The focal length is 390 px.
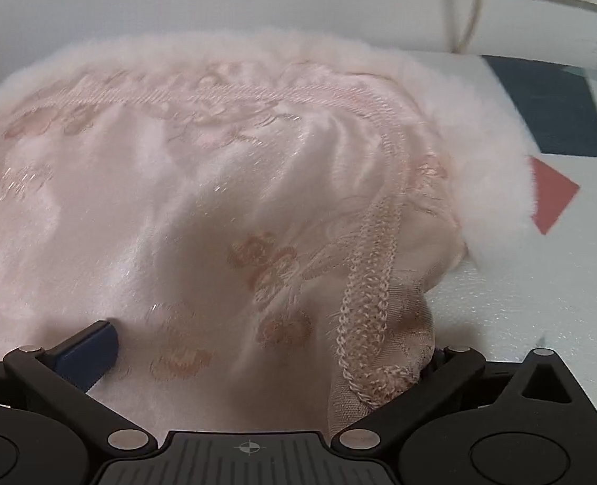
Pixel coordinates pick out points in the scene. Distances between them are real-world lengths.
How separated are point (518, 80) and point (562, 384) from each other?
0.28 m

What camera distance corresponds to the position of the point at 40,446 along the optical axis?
4.6 centimetres

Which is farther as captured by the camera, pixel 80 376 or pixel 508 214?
pixel 508 214

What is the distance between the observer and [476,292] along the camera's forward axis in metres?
0.18

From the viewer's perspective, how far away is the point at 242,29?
11.53 inches

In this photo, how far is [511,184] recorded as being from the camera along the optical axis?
209mm

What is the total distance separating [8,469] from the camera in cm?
3.9

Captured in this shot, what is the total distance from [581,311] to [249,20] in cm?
30.8

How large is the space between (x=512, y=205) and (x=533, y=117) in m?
0.09

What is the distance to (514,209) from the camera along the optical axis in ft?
0.65

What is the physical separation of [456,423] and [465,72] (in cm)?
28.6

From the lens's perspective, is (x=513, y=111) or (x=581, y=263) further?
(x=513, y=111)

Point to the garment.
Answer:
[185,206]

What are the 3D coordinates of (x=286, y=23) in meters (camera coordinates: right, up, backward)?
(-0.005, 0.177, -0.288)

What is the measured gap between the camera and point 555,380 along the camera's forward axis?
74mm

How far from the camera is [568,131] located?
0.758ft

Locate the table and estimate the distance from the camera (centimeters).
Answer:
(579, 285), 17.0 centimeters

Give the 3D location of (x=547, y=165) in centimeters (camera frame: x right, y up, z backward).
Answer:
(16.1, 4.7, -21.5)

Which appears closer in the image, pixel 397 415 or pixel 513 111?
pixel 397 415
